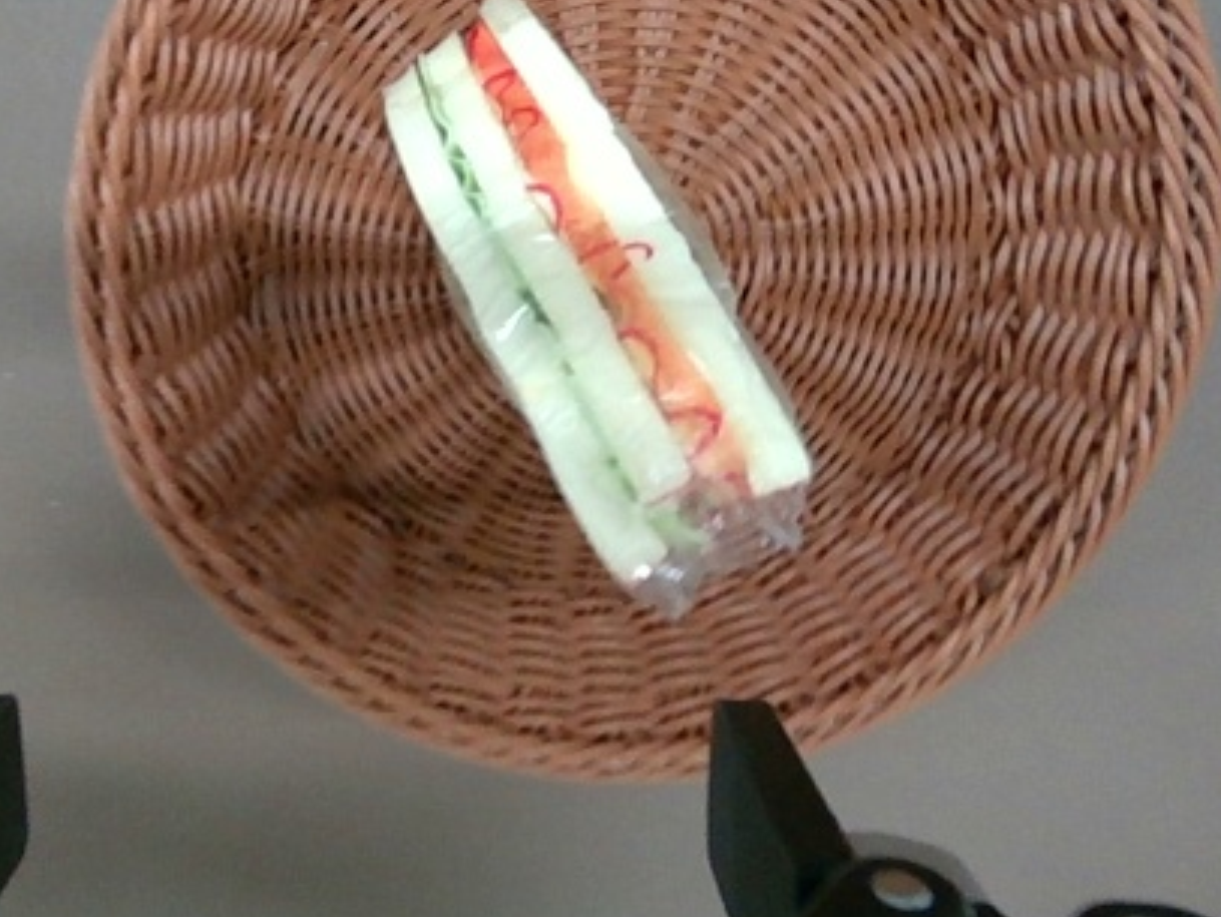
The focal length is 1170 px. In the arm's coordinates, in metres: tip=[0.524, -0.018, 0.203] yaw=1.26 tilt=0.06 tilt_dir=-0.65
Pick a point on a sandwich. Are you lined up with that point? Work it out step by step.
Sandwich: at (587, 299)
Going straight down, the gripper lands at: (431, 377)
Gap right in the image ≈ 0.037 m
Gap up in the image ≈ 0.040 m
Image right, in the arm's axes = (cos(yaw), sin(yaw)) = (cos(1.26), sin(1.26)) = (0.306, 0.952)
Image up, in the arm's axes = (-sin(yaw), cos(yaw)) = (-0.952, 0.306)
Move = gap right · image right + gap up · image up = 0.037 · (0.306, 0.952) + 0.040 · (-0.952, 0.306) = (-0.027, 0.047) m
Goal = tip + move = (0.524, -0.018) + (-0.027, 0.047) = (0.497, 0.029) m
Distance to move = √((-0.027)² + 0.047²) = 0.054 m
Lined up (within 0.02 m)? 0.054 ≥ 0.02, so no
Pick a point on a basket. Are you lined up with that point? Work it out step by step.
Basket: at (245, 148)
Going straight down, the gripper lands at: (431, 377)
Gap right in the image ≈ -0.052 m
Gap up in the image ≈ 0.067 m
Image right, in the arm's axes = (cos(yaw), sin(yaw)) = (cos(1.26), sin(1.26)) = (0.306, 0.952)
Image up, in the arm's axes = (-sin(yaw), cos(yaw)) = (-0.952, 0.306)
Move = gap right · image right + gap up · image up = -0.052 · (0.306, 0.952) + 0.067 · (-0.952, 0.306) = (-0.080, -0.029) m
Goal = tip + move = (0.524, -0.018) + (-0.080, -0.029) = (0.444, -0.047) m
Distance to move = √((-0.080)² + (-0.029)²) = 0.085 m
Lined up (within 0.02 m)? 0.085 ≥ 0.02, so no
